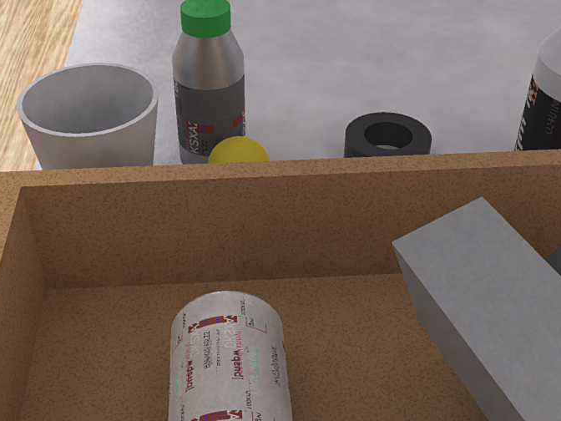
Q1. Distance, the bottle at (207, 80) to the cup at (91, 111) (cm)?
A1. Measured point to point, the bottle at (207, 80) and the cup at (91, 111) are 8 cm apart.

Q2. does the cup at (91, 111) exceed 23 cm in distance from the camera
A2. Yep

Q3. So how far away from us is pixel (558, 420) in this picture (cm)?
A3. The image puts pixel (558, 420) at a depth of 25 cm.

